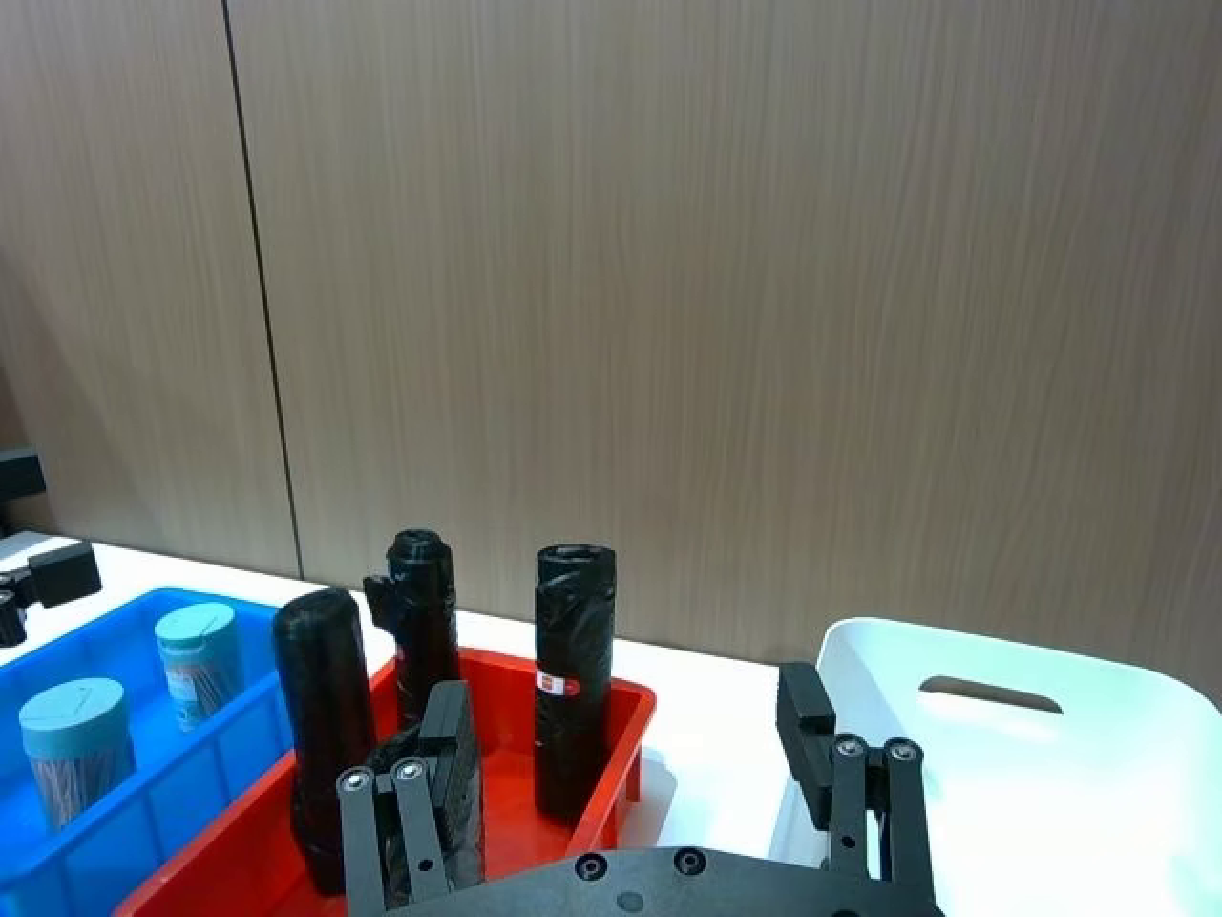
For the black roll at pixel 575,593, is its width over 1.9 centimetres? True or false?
True.
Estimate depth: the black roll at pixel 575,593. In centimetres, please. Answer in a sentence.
The distance between the lens and the black roll at pixel 575,593 is 41.5 centimetres.
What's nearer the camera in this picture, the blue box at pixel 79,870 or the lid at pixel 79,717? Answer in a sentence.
Of the lid at pixel 79,717 and the blue box at pixel 79,870, the one nearer the lens is the blue box.
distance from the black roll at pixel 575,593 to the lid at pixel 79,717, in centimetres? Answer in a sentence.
Measured in 3D, the distance from the black roll at pixel 575,593 to the lid at pixel 79,717 is 28.2 centimetres.
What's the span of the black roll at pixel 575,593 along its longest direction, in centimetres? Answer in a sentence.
End to end, the black roll at pixel 575,593 spans about 16.6 centimetres.
